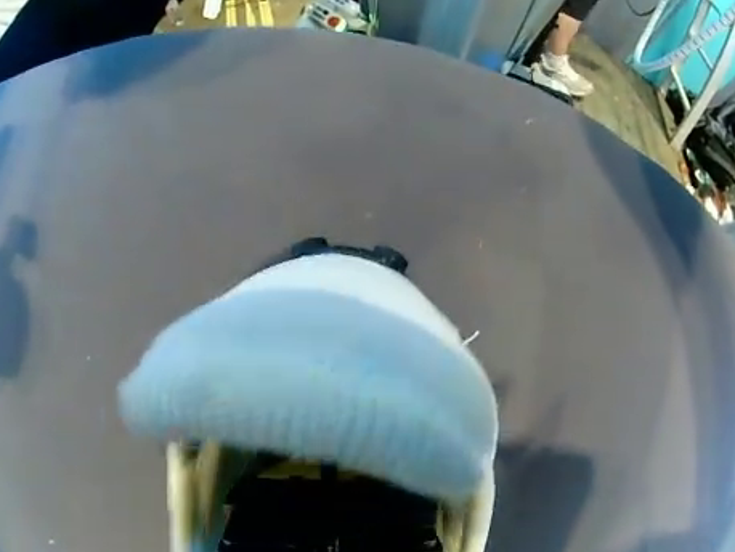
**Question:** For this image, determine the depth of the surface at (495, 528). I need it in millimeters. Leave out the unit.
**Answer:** 129

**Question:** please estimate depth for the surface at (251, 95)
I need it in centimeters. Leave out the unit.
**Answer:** 16.9

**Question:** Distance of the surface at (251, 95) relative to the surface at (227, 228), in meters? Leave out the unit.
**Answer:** 0.085

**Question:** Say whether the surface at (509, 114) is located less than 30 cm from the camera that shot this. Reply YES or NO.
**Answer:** YES.

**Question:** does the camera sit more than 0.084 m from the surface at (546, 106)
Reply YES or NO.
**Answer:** YES.

